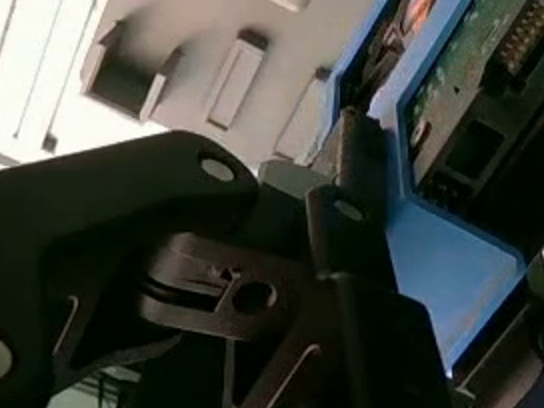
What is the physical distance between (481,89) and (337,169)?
29 mm

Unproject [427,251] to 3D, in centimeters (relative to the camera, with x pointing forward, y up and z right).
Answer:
(13.3, -0.8, 2.6)

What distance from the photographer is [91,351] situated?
0.334 ft

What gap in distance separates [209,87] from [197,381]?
932 millimetres

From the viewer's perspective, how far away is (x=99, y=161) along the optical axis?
0.105m

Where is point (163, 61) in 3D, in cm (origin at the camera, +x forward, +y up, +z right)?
(46.2, 8.0, -6.0)

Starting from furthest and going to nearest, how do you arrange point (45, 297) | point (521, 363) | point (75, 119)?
1. point (75, 119)
2. point (521, 363)
3. point (45, 297)

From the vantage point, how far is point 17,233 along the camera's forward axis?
89 millimetres

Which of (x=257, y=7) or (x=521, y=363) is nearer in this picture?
(x=521, y=363)

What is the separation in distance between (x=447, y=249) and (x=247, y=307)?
3.9 centimetres

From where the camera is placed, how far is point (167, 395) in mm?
1262

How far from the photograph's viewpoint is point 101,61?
1.407 ft

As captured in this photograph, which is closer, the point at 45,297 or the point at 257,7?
the point at 45,297

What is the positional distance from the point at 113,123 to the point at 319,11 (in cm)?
14.3

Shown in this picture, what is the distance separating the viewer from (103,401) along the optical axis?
1.449 m

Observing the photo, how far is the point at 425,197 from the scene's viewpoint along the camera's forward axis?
0.137m

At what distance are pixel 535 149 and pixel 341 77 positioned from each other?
0.352ft

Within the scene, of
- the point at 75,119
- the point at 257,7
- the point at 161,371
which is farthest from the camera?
the point at 161,371

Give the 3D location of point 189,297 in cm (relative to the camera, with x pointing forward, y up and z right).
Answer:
(11.1, -1.3, -1.1)

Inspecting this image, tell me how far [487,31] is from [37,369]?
96 mm

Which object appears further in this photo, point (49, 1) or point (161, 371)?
point (161, 371)

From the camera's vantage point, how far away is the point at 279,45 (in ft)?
1.472

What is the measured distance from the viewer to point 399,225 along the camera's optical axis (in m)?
0.131
